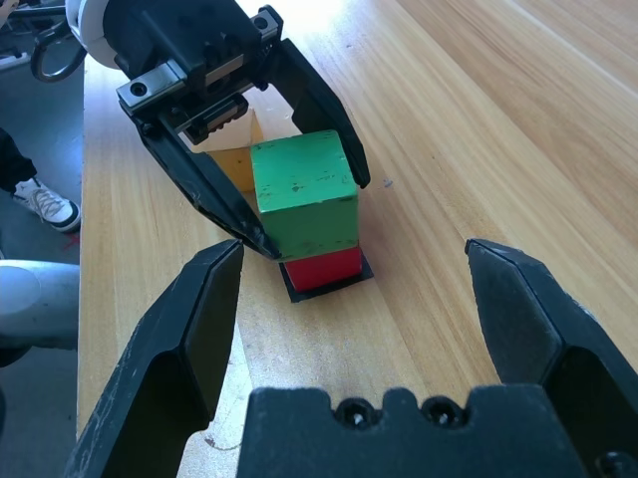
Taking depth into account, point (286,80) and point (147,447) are 17.2 cm apart.
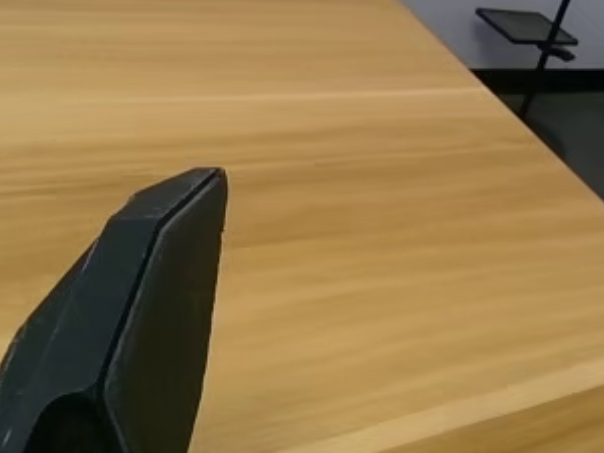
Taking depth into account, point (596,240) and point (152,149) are 16.8 cm apart.
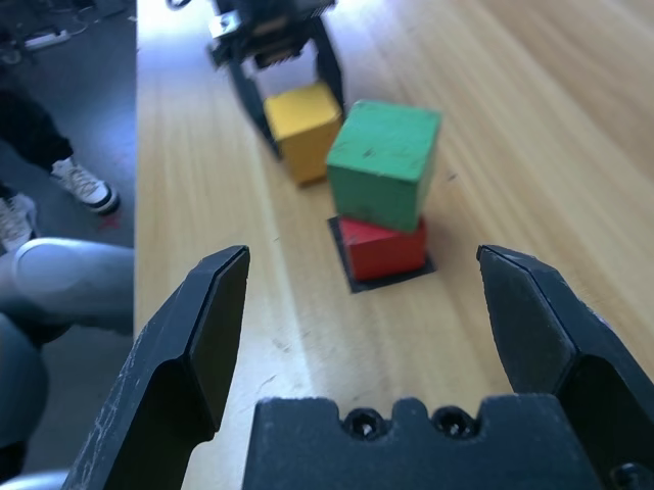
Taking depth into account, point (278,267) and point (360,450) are 18.9 cm apart.
